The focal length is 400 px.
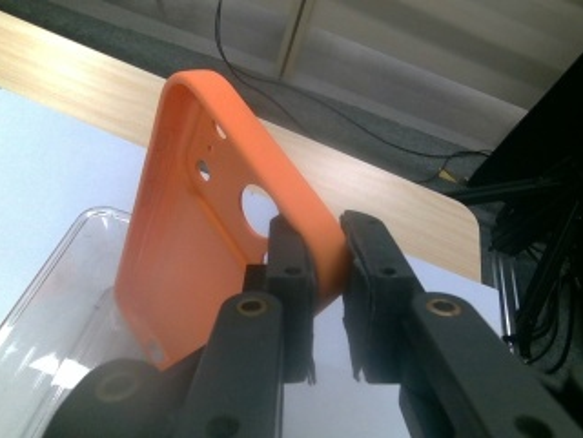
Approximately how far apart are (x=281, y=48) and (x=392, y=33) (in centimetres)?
40.2

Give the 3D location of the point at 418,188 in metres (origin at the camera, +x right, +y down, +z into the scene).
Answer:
(0.120, -0.028, 0.375)

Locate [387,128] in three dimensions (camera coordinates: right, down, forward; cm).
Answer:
(37.9, -35.8, 157.4)

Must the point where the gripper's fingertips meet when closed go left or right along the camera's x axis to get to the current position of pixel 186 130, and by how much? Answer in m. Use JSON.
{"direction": "left", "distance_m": 0.038}

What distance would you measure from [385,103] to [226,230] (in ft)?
5.374

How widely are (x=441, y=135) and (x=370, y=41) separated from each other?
0.579 metres

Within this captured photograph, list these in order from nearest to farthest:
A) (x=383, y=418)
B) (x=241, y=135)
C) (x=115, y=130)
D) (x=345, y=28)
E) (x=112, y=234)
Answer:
(x=241, y=135) < (x=112, y=234) < (x=383, y=418) < (x=115, y=130) < (x=345, y=28)

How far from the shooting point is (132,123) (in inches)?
12.74

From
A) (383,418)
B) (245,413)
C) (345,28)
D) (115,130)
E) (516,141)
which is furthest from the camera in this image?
(345,28)

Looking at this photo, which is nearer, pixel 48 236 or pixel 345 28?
pixel 48 236

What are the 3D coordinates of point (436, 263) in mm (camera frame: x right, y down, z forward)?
(120, 37, 330)

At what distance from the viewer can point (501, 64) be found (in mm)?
1247

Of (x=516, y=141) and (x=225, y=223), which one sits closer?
(x=225, y=223)

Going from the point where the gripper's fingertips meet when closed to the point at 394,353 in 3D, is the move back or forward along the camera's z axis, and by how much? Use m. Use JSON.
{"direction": "back", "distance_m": 0.039}

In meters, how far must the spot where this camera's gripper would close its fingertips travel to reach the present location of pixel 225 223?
0.029

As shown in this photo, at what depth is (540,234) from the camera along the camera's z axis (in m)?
1.216

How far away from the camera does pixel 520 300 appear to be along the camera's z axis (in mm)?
1224

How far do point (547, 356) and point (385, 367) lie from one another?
4.432ft

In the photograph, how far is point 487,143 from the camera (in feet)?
5.561

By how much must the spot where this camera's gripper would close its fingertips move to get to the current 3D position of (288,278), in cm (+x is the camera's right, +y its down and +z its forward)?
(-0.8, 0.3, -3.9)

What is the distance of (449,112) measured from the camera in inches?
63.56

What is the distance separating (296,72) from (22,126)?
140.1 cm

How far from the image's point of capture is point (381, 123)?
158.4 centimetres

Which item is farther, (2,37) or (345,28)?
(345,28)

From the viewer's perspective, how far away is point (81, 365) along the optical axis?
0.195 meters

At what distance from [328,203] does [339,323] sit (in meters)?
0.115

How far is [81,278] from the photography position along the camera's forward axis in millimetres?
181
